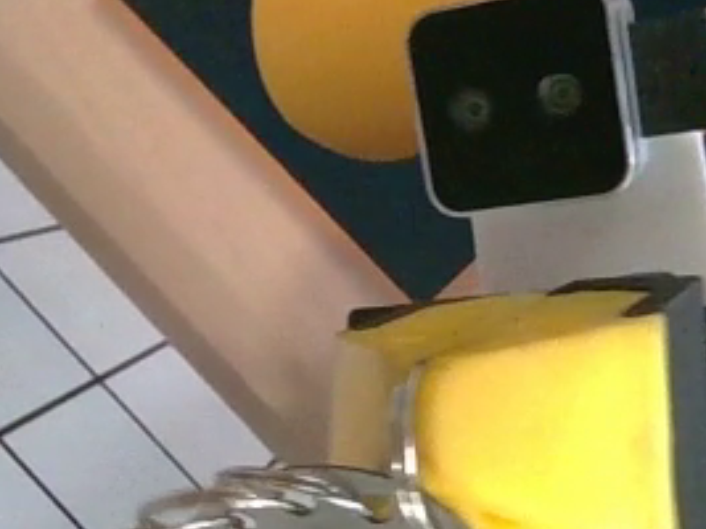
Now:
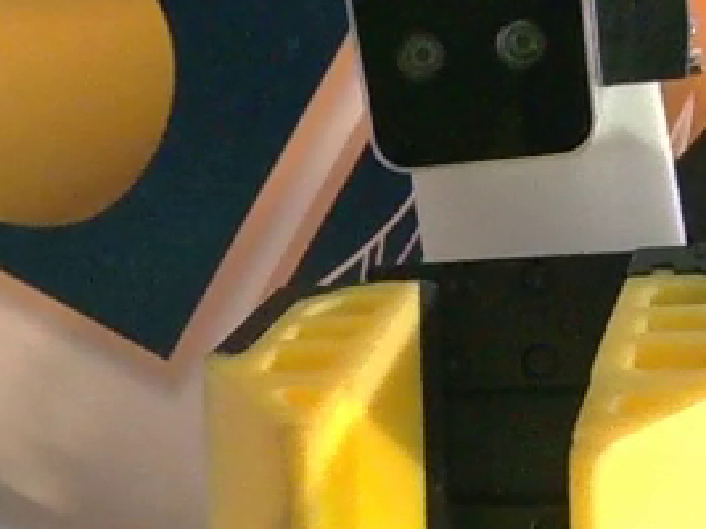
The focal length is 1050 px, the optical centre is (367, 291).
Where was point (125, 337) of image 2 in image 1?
[389, 277]
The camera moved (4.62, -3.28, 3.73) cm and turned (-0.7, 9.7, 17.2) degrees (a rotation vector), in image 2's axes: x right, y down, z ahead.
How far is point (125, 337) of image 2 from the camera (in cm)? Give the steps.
Same point in image 1: (389, 277)
Lens distortion: small
Without the rotation = (389, 277) rotated by (0.7, -9.7, -17.2) degrees = (206, 285)
Parallax in x = 206 - 125 = 81 px
Pixels from centre = 206 - 367 = -161 px
Depth = (focal length * move right - pixels from centre * move ahead) / parallax = (1050 * 4.62 - (-161) * 3.73) / 81 = (4851 - (-600.53)) / 81 = 5451.53 / 81 = 67.3 cm
